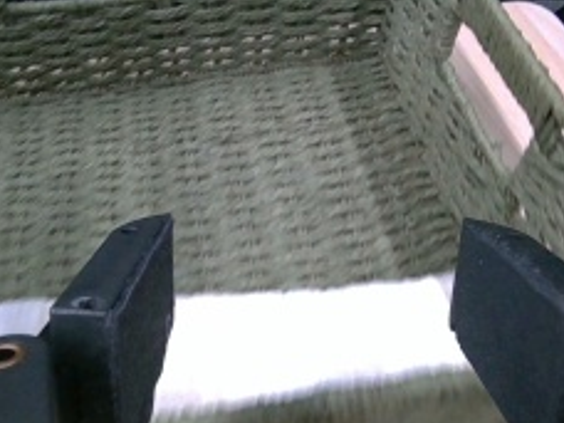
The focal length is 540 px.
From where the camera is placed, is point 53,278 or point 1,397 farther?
point 53,278

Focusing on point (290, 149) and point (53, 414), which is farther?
point (290, 149)

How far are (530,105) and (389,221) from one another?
108 mm

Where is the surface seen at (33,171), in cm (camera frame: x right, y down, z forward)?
(-14.8, -2.4, 31.4)

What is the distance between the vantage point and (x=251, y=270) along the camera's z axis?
282 millimetres

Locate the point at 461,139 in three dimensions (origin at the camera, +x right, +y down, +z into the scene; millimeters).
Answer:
(89, -36, 271)

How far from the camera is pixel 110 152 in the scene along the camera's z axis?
1.074ft

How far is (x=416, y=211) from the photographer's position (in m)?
0.305

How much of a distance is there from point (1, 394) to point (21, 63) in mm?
319

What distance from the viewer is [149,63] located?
0.348 metres

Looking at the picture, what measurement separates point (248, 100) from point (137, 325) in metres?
0.290

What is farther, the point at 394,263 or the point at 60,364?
the point at 394,263

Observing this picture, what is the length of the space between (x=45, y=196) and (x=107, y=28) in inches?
4.23

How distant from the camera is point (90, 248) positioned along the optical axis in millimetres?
287

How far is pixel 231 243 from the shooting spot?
11.47 inches

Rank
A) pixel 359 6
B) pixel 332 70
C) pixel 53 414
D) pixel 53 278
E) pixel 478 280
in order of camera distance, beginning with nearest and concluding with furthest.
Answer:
pixel 53 414 → pixel 478 280 → pixel 53 278 → pixel 359 6 → pixel 332 70

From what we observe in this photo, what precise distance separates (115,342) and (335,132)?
0.284 metres

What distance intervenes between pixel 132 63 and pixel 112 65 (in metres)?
0.013

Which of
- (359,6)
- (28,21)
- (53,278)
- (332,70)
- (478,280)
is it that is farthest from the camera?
(332,70)

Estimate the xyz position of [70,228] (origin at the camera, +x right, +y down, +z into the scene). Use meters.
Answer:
(-0.117, 0.010, 0.293)

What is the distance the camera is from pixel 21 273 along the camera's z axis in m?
0.276

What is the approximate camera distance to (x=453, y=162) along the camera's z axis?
283 millimetres

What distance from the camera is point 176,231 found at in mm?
296
